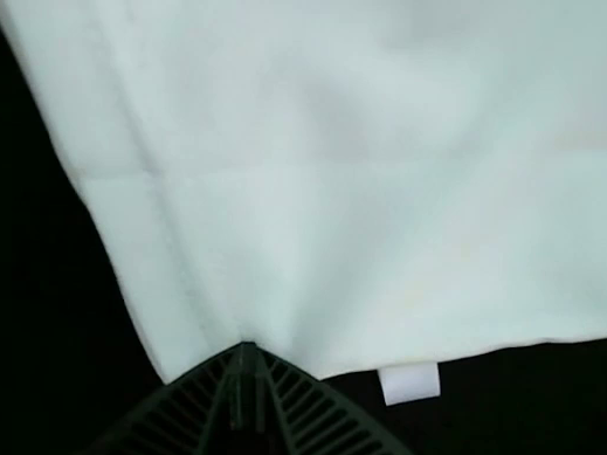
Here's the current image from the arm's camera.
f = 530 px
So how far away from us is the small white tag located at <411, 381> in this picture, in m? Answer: 0.161 m
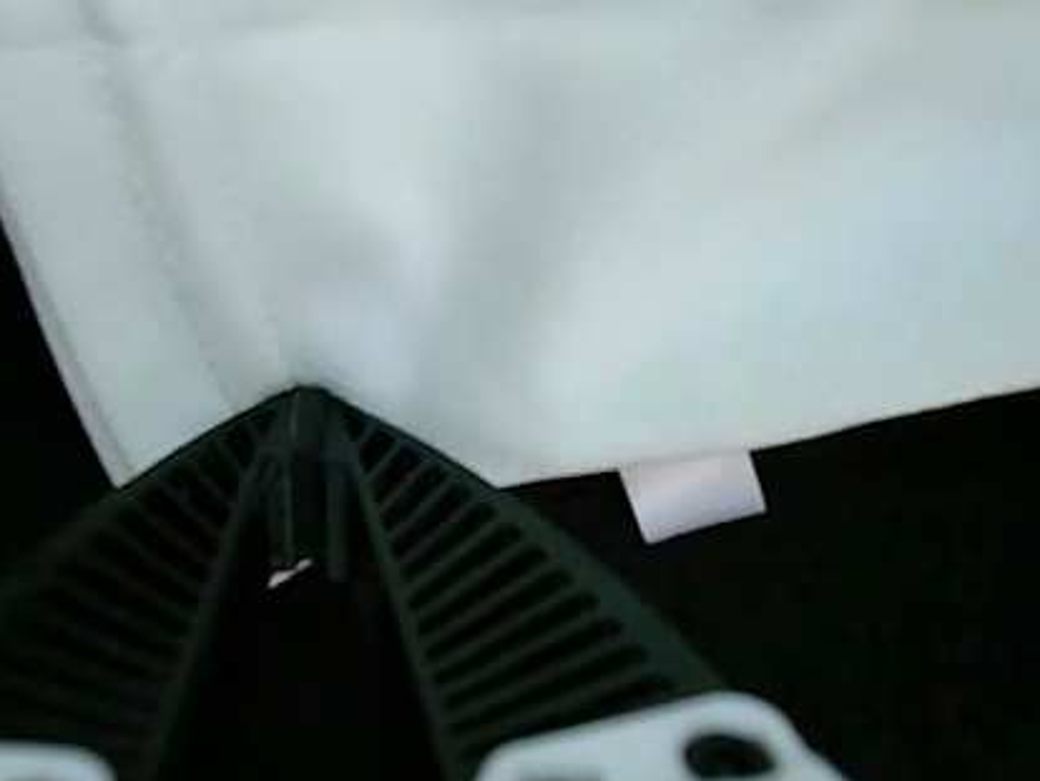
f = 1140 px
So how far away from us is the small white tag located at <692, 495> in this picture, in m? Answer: 0.158 m
